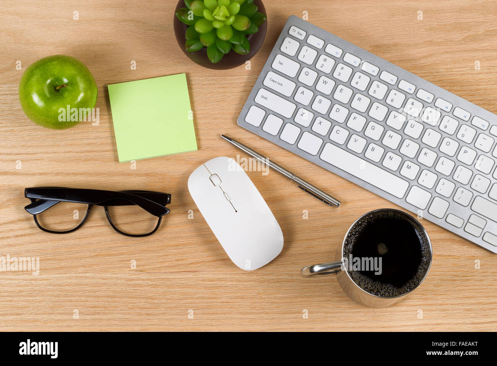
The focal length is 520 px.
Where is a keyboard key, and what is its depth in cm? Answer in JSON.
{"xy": [364, 170], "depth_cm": 49.9}
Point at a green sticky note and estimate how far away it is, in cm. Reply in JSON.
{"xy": [152, 117], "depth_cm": 50.9}
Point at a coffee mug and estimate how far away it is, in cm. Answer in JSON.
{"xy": [380, 258], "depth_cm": 45.1}
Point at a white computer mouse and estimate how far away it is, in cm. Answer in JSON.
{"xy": [235, 213], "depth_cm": 49.0}
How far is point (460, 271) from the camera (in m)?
0.502
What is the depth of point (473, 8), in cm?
52.1
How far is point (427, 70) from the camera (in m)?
0.517
